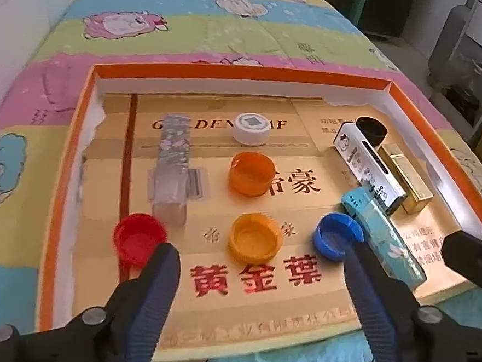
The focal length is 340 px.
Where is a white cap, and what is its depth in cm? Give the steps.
Location: (251, 128)
Opposite edges: (233, 129), (270, 129)
Size in pixels = 270 − 233 = 37 px
True size ≈ 2.9 cm
Distance from the camera = focal length × true size / size in pixels = 340 × 2.9 / 37 = 26.6 cm
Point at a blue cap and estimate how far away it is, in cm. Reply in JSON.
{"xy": [336, 232], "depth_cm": 21.1}
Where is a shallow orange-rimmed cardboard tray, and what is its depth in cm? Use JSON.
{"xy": [230, 309], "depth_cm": 16.7}
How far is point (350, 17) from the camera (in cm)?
106.0
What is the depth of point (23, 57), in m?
0.30
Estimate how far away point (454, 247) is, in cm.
13.5
